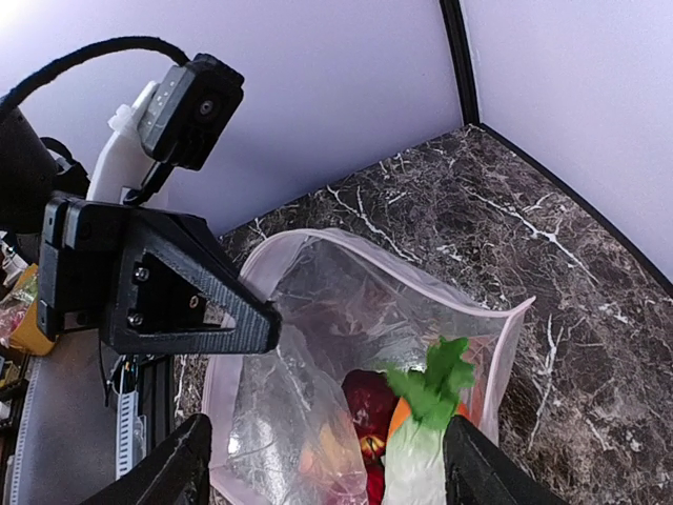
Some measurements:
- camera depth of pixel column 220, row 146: 656 millimetres
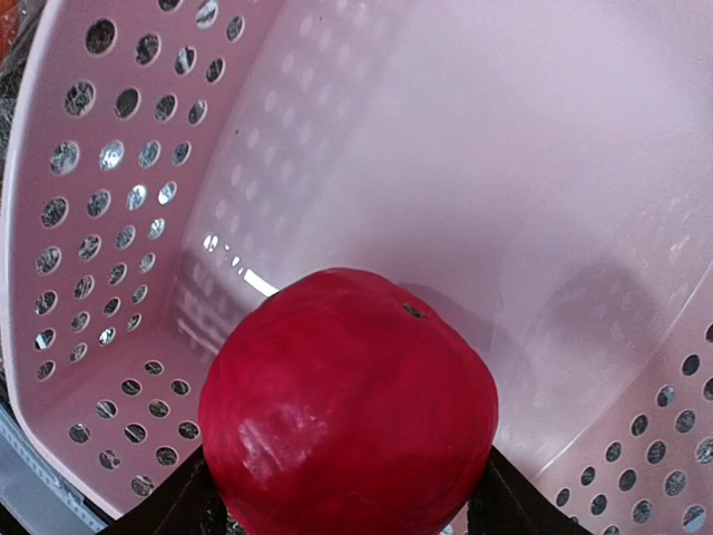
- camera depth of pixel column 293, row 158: 129 millimetres
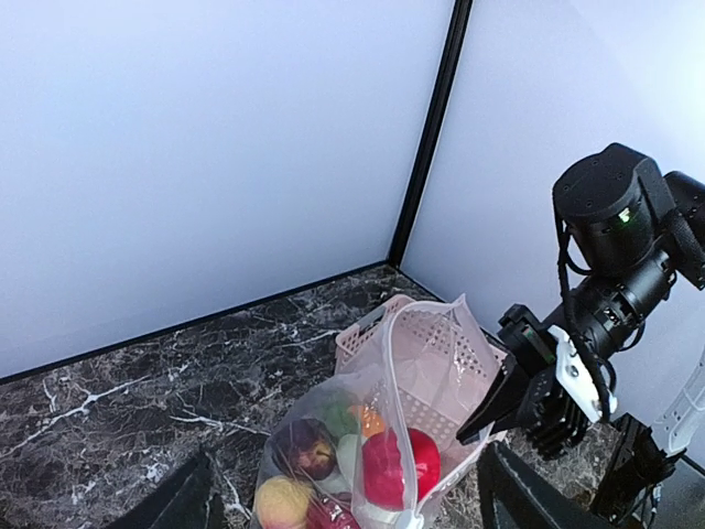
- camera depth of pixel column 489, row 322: 878 millimetres
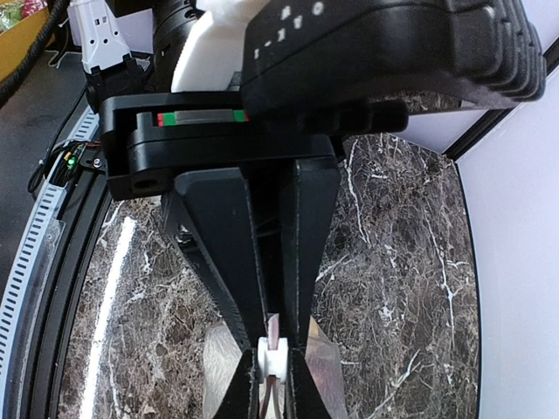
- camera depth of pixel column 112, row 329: 336 millimetres
